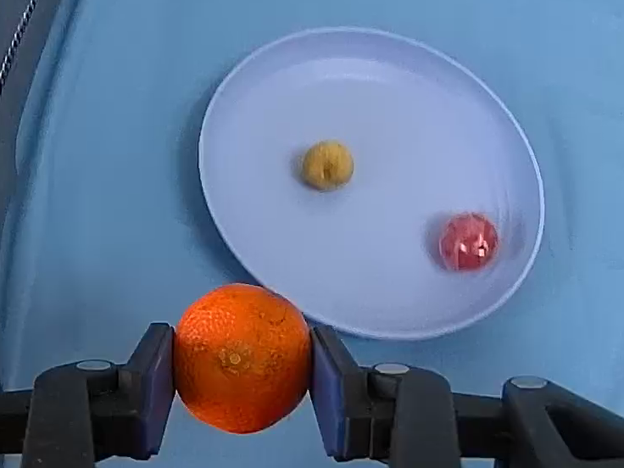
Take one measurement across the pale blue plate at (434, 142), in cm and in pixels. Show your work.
Real size ≈ 20.0 cm
Opposite edges: (225, 79), (519, 284)
Size in pixels = √((519 - 225)² + (284 - 79)²) = 358 px
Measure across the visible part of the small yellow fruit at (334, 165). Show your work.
Real size ≈ 2.9 cm
Opposite edges: (301, 165), (353, 165)
Size in pixels = 353 - 301 = 52 px
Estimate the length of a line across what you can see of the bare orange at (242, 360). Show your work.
Real size ≈ 3.4 cm
Opposite edges: (242, 284), (242, 432)
Size in pixels = 432 - 284 = 148 px
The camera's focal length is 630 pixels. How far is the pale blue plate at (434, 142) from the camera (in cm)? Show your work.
Depth = focal length × real size / size in pixels = 630 × 20.0 / 358 = 35.2 cm
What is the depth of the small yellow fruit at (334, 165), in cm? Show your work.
Depth = focal length × real size / size in pixels = 630 × 2.9 / 52 = 35.1 cm
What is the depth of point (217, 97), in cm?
34.8
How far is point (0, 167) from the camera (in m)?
0.315
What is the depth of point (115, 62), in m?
0.383
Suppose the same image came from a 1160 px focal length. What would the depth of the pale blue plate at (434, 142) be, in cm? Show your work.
Depth = focal length × real size / size in pixels = 1160 × 20.0 / 358 = 64.8 cm
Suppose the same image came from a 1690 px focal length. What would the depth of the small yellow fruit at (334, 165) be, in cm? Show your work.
Depth = focal length × real size / size in pixels = 1690 × 2.9 / 52 = 94.2 cm
